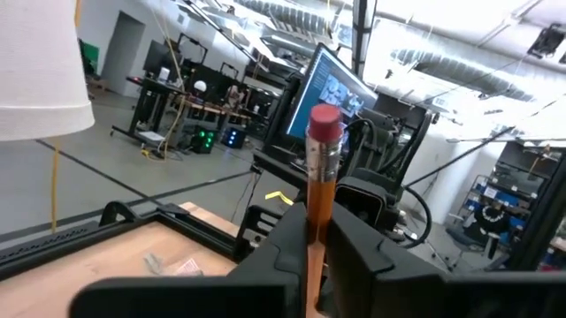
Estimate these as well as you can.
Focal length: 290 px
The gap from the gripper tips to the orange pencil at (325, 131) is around 45 mm.
